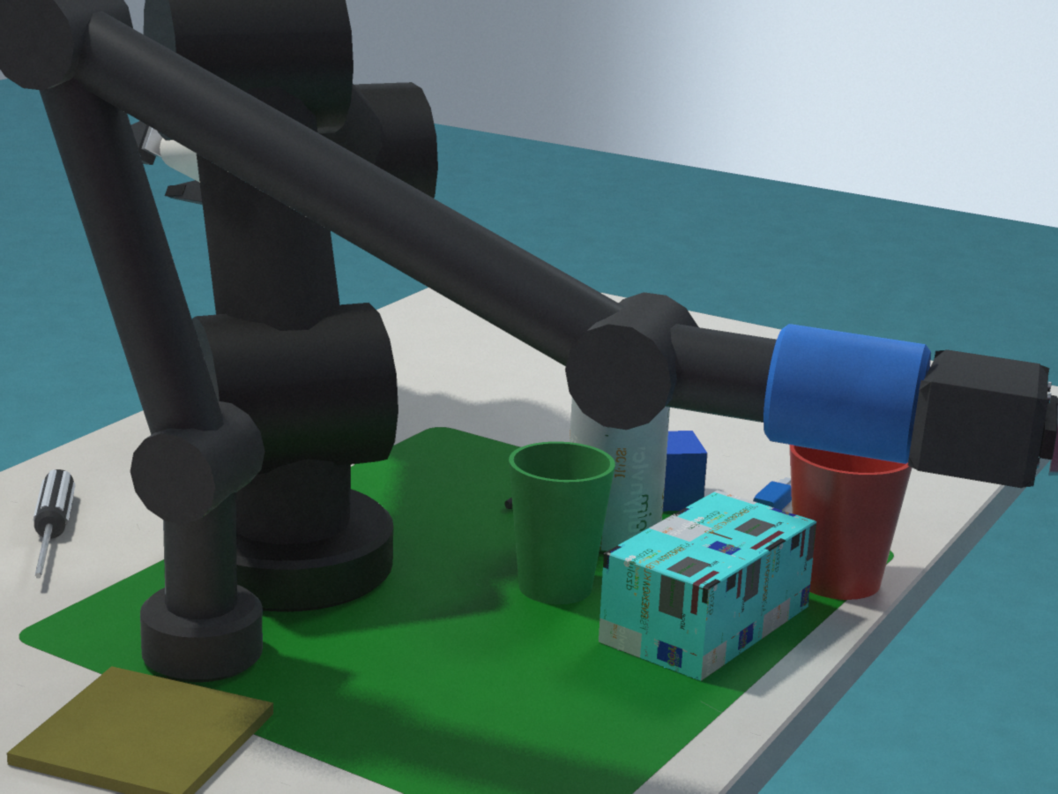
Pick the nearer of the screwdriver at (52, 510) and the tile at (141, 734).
The closer one is the tile.
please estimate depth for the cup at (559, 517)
Roughly 1.17 m.
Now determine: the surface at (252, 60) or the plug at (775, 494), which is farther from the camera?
The plug at (775, 494) is further.
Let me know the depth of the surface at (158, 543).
Around 1.26 m.
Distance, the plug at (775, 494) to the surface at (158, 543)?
Somewhere around 0.43 m.
